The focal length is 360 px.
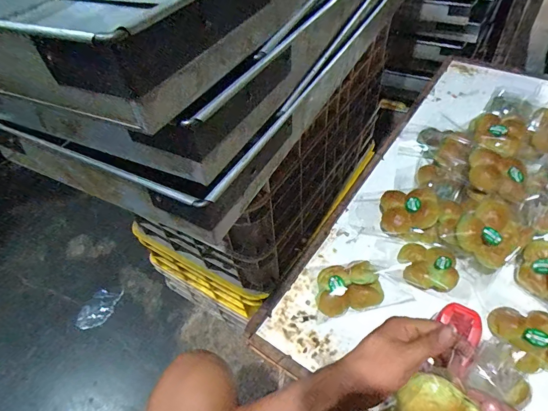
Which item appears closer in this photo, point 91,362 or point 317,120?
point 317,120

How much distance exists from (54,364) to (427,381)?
39.22 inches

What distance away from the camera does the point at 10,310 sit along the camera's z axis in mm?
1064

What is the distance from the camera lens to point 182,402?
1.339ft

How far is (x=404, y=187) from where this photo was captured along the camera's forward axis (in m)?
0.881

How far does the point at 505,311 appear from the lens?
25.30 inches

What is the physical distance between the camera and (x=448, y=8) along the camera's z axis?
120.6cm

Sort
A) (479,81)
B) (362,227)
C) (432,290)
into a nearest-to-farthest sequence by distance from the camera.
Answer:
(432,290)
(362,227)
(479,81)

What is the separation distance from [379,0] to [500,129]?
1.569ft

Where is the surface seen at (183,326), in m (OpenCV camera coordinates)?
(-0.245, 0.329, 0.984)

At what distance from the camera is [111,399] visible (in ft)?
2.870

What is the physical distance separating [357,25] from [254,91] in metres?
0.273

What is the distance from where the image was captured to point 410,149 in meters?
0.948

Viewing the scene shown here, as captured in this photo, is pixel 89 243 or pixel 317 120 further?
pixel 89 243

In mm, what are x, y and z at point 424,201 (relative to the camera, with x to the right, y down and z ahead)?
(314, -8, 743)

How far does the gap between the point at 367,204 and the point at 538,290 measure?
1.204 feet

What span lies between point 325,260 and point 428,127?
50.9 centimetres

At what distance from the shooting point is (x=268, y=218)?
0.609m

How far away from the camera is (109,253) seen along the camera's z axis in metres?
1.166

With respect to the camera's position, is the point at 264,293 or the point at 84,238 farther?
the point at 84,238

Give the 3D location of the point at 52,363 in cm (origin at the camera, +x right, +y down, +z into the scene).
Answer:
(-59.5, 42.5, 97.3)

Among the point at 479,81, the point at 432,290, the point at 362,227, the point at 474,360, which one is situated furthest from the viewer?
the point at 479,81

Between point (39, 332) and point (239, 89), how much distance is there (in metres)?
1.078
